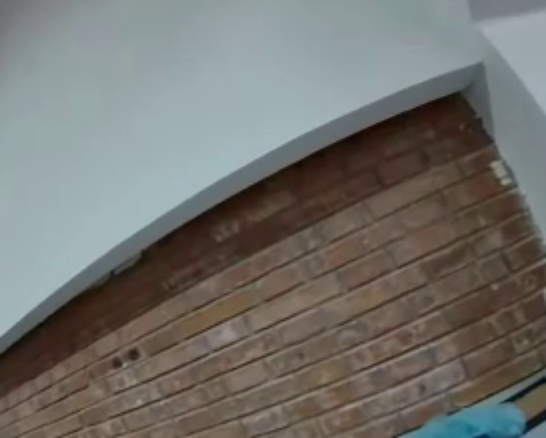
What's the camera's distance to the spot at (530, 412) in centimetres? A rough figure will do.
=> 38cm
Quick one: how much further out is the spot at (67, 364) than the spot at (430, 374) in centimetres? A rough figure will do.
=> 22cm
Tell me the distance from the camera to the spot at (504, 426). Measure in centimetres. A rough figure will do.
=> 35cm
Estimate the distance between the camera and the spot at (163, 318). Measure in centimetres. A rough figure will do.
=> 73cm
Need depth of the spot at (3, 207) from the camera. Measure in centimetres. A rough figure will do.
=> 80cm
